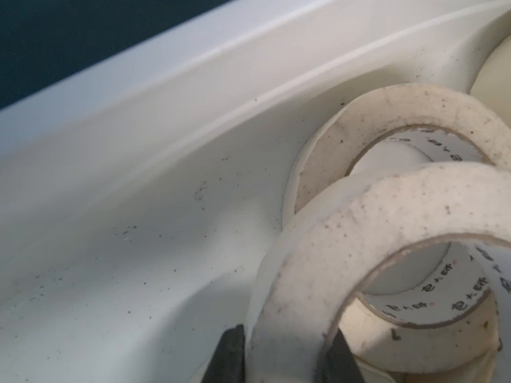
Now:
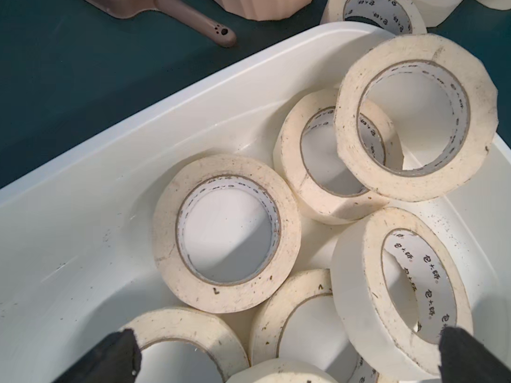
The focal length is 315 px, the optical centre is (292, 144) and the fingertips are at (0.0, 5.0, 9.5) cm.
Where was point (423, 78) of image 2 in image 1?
out of view
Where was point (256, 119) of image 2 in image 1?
[475, 24]
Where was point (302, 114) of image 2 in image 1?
out of view
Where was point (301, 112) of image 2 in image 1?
out of view
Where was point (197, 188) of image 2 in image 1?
[378, 142]
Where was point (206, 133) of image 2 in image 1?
[402, 38]
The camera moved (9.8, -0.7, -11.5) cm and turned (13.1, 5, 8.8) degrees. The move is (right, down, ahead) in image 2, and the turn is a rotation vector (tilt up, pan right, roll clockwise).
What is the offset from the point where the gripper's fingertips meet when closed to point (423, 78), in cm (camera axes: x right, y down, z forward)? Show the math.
Match in image 1: out of view, so can't triangulate
Depth by eye: about 24.2 cm
Right of the camera: about 10.1 cm
Down from the camera: about -4.7 cm
Offset = (right, down, depth) - fingertips = (10.1, -4.7, 24.2) - (0.0, 5.0, 9.5) = (10.1, -9.7, 14.7) cm
Between the fingers? no
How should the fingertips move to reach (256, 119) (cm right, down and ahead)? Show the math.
Match in image 1: (475, 24)
Lens distortion: small
Corrected for the turn = (475, 24) rotated by (-13.1, -5, -8.8) degrees = (417, 83)
Disparity in x = 417 - 256 = 161 px
Pixels from centre = 417 - 292 = 125 px
Depth = (focal length * move right - pixels from centre * move ahead) / disparity = (315 * 9.8 - 125 * (-11.5)) / 161 = (3087 - (-1437.5)) / 161 = 4524.5 / 161 = 28.1 cm
Right of the camera: about -3.1 cm
Down from the camera: about -2.0 cm
Offset = (right, down, depth) - fingertips = (-3.1, -2.0, 28.1) - (0.0, 5.0, 9.5) = (-3.1, -7.0, 18.6) cm
Between the fingers? no
